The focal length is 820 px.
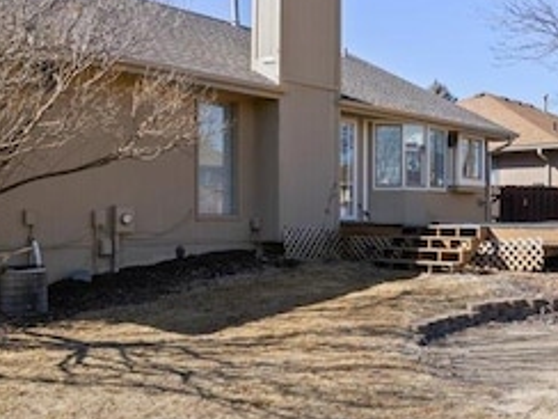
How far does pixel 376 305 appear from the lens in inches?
352

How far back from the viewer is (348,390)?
5414 mm

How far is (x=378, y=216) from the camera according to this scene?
15522 millimetres

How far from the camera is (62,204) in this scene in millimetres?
10378

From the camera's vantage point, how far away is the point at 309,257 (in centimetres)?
1314

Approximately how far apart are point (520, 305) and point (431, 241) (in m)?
3.30

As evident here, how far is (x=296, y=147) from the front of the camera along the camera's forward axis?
13074mm

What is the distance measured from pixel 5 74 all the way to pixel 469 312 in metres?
5.16

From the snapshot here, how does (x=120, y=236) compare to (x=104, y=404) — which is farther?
(x=120, y=236)

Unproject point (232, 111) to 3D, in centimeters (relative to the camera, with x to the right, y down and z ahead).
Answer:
(-69, -150, 1275)

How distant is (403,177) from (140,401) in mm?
11389

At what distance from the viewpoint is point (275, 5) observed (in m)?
13.0

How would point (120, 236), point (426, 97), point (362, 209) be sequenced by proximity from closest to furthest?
point (120, 236), point (362, 209), point (426, 97)

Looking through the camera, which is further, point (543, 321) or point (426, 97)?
point (426, 97)

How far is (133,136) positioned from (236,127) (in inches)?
104

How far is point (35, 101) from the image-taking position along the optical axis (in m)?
8.30

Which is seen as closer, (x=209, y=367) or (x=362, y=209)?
(x=209, y=367)

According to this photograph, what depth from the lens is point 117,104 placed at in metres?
10.8

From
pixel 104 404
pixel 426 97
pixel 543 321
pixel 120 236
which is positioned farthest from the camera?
pixel 426 97

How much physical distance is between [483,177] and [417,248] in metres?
6.70

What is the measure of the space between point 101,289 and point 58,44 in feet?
10.2

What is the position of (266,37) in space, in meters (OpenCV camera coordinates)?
(-0.17, -2.69, 13.09)

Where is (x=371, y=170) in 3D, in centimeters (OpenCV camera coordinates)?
(178, -73, 1554)
